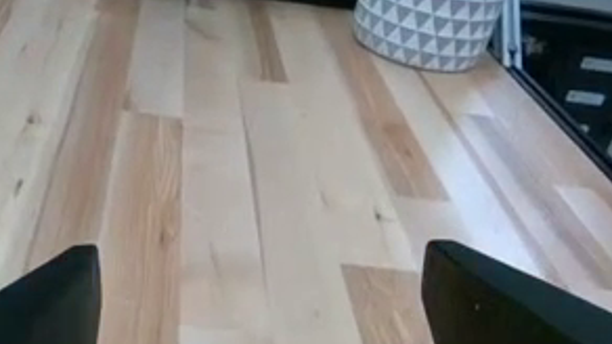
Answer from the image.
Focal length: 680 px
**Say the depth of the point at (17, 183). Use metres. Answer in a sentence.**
Along the camera's viewing axis, the point at (17, 183) is 0.373m out.

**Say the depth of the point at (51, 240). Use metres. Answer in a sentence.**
Along the camera's viewing axis, the point at (51, 240) is 0.338m out.

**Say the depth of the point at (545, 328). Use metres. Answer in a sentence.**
Along the camera's viewing axis, the point at (545, 328) is 0.079m out.

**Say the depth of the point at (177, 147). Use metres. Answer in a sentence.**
Along the camera's viewing axis, the point at (177, 147) is 0.445m out.

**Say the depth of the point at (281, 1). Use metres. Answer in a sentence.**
Along the camera's viewing axis, the point at (281, 1) is 0.754m out.

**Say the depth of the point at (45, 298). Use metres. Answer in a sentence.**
Along the camera's viewing axis, the point at (45, 298) is 0.079m out.

